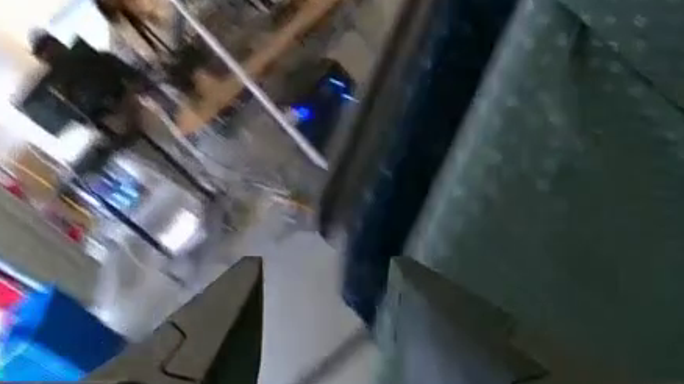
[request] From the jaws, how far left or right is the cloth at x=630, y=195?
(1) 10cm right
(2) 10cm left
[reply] (1)
